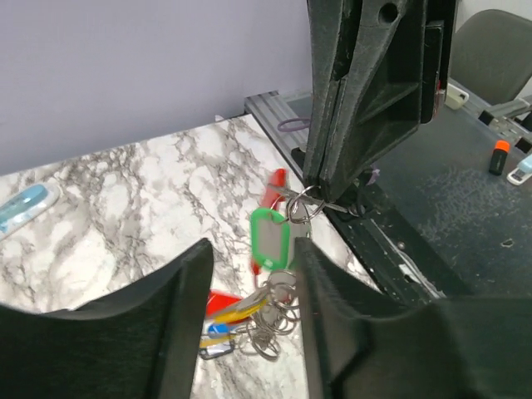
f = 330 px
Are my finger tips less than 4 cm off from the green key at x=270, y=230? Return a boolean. true
